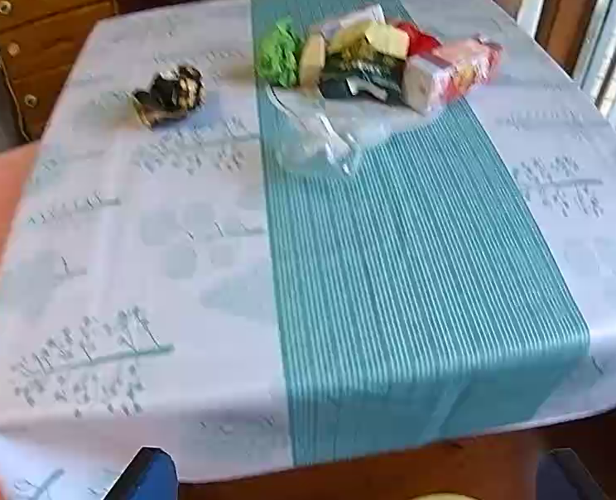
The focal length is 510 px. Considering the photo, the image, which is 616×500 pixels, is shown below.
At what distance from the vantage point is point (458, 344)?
1.101 ft

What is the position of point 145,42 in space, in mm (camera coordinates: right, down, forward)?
(-229, -295, 650)

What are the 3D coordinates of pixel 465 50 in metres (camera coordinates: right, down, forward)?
(0.168, -0.225, 0.514)

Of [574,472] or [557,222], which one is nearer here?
[574,472]

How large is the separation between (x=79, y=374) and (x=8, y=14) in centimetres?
115.4

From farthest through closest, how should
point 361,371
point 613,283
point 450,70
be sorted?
1. point 450,70
2. point 613,283
3. point 361,371

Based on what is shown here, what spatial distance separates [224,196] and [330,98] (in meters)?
0.175

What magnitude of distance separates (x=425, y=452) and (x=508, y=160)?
65.7 cm

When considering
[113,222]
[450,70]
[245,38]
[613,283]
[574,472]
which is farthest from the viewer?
[245,38]

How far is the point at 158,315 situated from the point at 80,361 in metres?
0.066

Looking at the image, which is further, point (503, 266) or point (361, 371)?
point (503, 266)

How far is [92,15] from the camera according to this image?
110.5 cm

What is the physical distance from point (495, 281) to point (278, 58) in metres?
0.330

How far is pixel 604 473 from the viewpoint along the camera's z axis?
0.858 metres

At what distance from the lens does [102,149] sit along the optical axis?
48.9 cm

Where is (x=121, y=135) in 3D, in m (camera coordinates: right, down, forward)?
(-0.196, -0.124, 0.503)

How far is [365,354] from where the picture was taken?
1.090ft

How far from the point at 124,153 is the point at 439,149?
0.307 m

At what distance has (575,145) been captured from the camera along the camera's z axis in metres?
0.493

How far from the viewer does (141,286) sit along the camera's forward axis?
1.222ft

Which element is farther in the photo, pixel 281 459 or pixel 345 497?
pixel 345 497

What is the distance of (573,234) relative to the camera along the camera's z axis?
1.330 feet

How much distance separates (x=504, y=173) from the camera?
0.457 m
